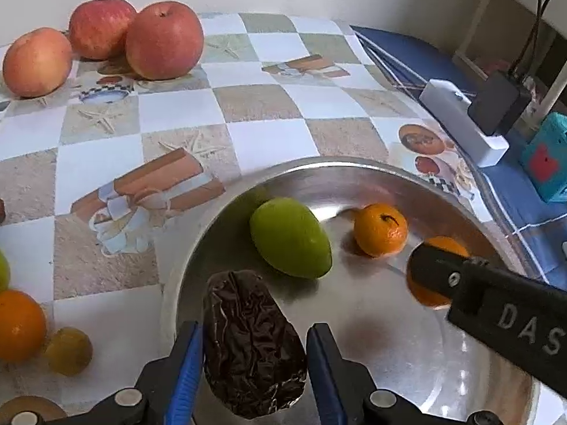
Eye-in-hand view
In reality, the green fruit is 3.7 centimeters wide.
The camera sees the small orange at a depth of 20.9 centimeters.
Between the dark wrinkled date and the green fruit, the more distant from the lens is the green fruit.
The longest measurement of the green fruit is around 5.3 centimeters.
